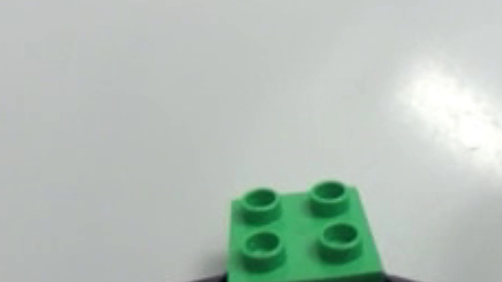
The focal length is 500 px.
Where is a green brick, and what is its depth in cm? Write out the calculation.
Pixel: (307, 265)
Opposite edges: (228, 271), (376, 252)
Apparent size = √((376 − 228)² + (271 − 252)²) = 149 px
Real size ≈ 3.0 cm
Distance from the camera = focal length × real size / apparent size = 500 × 3.0 / 149 = 10.1 cm
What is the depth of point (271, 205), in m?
0.108
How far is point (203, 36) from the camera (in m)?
0.162
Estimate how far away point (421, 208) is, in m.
0.140
